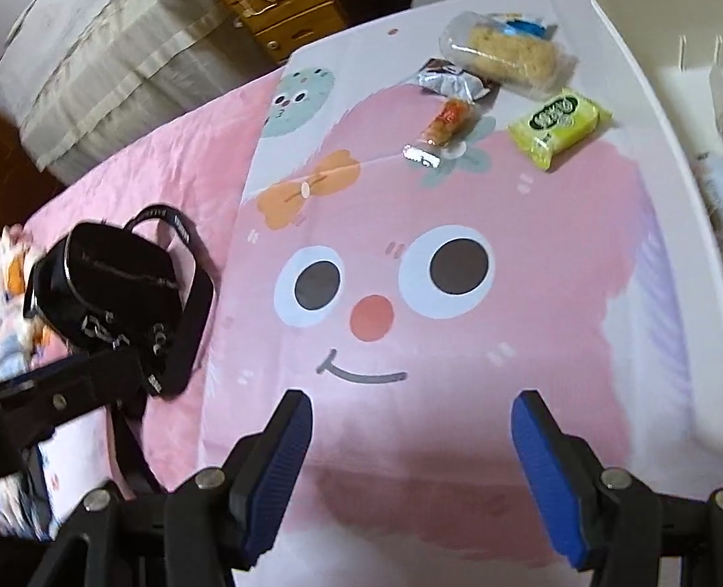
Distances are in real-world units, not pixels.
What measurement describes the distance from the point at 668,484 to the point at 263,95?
81.7 centimetres

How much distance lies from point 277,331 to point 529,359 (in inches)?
7.66

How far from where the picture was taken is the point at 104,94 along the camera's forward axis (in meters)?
1.350

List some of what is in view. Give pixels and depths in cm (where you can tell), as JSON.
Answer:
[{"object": "black shoulder bag", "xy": [108, 286], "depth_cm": 53.2}, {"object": "pink cartoon-face cover", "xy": [443, 466], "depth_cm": 22.9}, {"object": "white bin", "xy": [638, 51]}, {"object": "silver-brown packet", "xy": [451, 83], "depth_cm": 31.5}, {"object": "yellow-green packet", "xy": [557, 123], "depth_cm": 25.4}, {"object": "clear-wrapped rice cake", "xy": [507, 55]}]

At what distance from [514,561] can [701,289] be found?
0.588 ft

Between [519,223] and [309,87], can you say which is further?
[309,87]

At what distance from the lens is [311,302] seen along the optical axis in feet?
1.048

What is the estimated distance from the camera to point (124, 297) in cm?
54.9

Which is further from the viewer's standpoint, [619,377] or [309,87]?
[309,87]

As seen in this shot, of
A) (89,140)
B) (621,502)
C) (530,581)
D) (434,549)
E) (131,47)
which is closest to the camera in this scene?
(621,502)

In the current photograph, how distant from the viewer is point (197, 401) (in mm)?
519

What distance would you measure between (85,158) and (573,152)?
2273 millimetres

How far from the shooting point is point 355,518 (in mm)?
243

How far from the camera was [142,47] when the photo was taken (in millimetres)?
1163

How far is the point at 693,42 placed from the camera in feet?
0.667

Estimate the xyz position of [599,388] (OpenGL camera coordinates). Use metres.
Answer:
(0.134, -0.055, -0.201)

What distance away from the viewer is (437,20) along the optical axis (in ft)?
1.284

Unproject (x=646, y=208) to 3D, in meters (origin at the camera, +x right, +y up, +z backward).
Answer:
(0.186, 0.057, -0.220)
